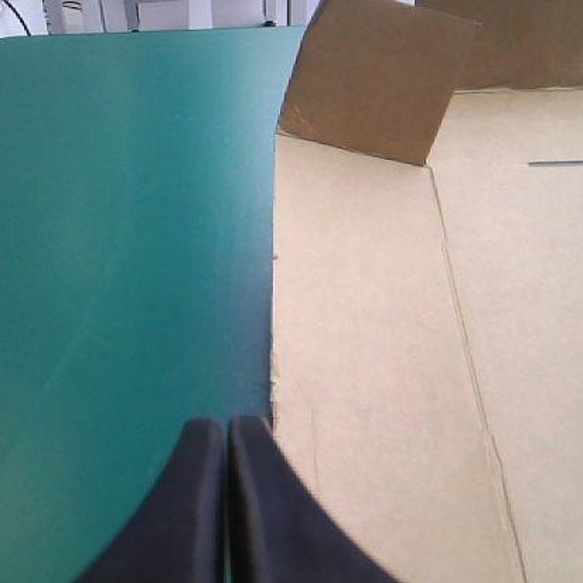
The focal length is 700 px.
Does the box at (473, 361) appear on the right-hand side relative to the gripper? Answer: yes
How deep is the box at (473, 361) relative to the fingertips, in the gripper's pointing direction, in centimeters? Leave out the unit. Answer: 22.0
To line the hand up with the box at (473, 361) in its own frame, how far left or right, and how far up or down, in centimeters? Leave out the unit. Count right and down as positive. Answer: (13.1, 9.2)
